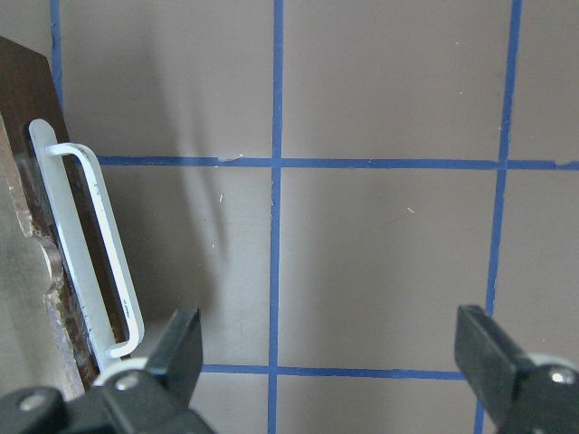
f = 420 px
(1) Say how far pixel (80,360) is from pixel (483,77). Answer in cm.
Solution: About 44.2cm.
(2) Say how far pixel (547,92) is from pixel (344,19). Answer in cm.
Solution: About 22.1cm.
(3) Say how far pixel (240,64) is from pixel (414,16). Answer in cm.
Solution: About 18.4cm.
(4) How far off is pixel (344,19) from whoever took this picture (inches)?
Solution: Close to 16.9in.
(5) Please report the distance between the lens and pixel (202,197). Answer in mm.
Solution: The depth is 462mm.
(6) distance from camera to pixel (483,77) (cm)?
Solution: Close to 43.2cm.
